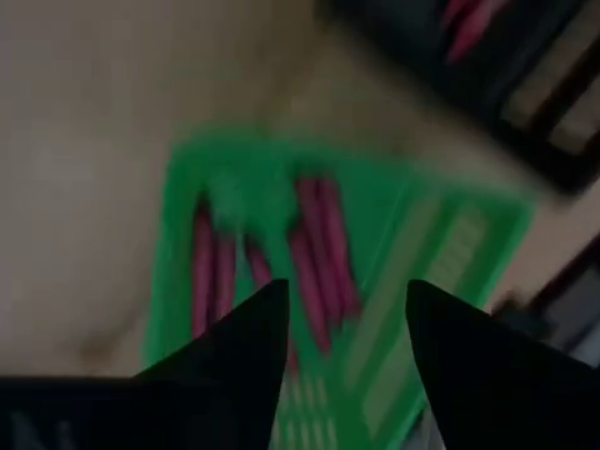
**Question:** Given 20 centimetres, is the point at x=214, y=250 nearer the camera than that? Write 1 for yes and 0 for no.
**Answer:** 1

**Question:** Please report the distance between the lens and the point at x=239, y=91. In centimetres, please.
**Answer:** 14.5 centimetres

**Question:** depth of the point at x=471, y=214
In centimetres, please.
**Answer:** 14.6 centimetres

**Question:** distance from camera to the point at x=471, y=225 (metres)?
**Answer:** 0.146 metres

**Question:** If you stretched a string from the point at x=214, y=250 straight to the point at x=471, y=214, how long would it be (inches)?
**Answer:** 3.9 inches

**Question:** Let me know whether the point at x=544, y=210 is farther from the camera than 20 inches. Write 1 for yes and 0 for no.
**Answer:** 0

